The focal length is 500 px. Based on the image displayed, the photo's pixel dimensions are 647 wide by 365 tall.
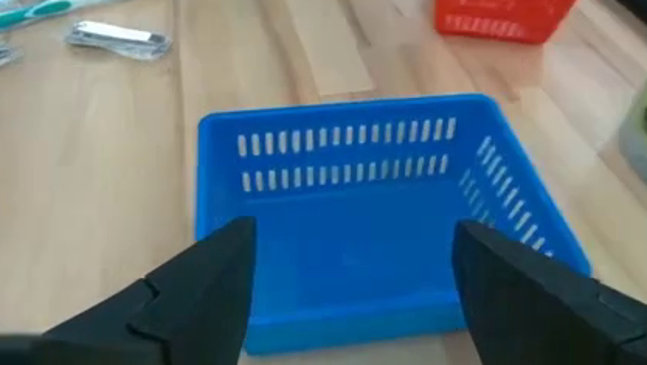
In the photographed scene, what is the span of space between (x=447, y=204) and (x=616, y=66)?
0.211 m

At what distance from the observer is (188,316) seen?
6.7cm

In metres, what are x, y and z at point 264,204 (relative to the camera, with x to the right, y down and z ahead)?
(-0.033, 0.012, 0.282)

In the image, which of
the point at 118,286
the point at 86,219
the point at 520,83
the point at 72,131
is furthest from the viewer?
the point at 520,83

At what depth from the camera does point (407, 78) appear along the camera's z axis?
365 millimetres

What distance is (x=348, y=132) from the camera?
26.8 centimetres

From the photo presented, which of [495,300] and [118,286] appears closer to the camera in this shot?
[495,300]

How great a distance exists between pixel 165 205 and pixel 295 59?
156 mm

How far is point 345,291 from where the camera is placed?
0.251 meters

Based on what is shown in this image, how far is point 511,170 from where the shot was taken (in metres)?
0.246

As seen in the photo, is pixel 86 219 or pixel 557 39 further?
pixel 557 39

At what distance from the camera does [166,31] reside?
39.5 cm

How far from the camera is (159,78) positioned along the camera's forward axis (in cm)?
35.6

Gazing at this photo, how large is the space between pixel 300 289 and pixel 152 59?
0.727 feet

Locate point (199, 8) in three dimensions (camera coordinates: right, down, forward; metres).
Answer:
(-0.106, -0.148, 0.419)

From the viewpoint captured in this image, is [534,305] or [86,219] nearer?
[534,305]

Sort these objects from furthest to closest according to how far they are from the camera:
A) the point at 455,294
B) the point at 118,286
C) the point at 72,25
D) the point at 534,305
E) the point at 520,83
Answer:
the point at 72,25 → the point at 520,83 → the point at 118,286 → the point at 455,294 → the point at 534,305

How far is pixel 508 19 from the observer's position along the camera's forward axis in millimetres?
385

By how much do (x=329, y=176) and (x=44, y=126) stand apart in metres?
0.192

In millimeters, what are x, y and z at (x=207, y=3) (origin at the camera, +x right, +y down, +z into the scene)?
(-101, -154, 425)

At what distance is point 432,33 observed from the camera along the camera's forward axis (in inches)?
15.99

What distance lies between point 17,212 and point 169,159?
8.7 centimetres

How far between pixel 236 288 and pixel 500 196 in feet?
0.639
